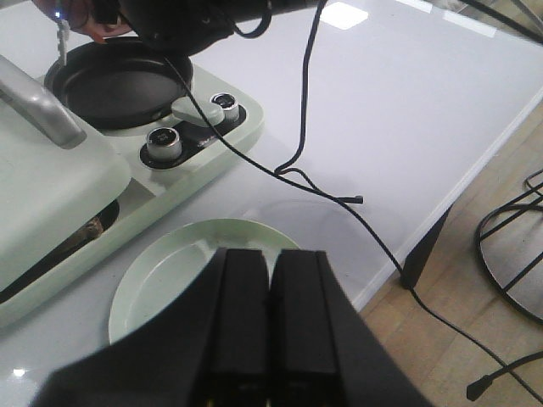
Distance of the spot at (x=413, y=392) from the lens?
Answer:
Its depth is about 0.064 m.
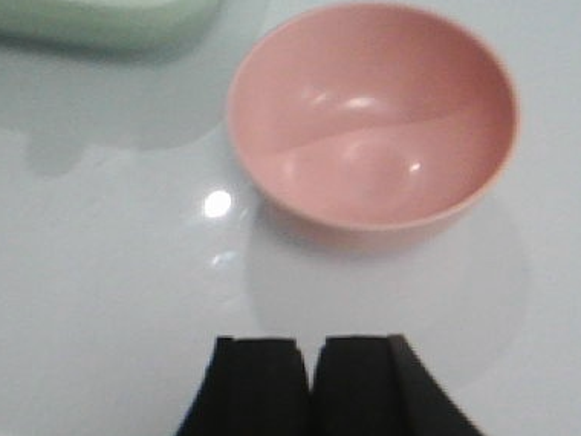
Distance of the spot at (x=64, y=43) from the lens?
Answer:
Its depth is about 0.445 m.
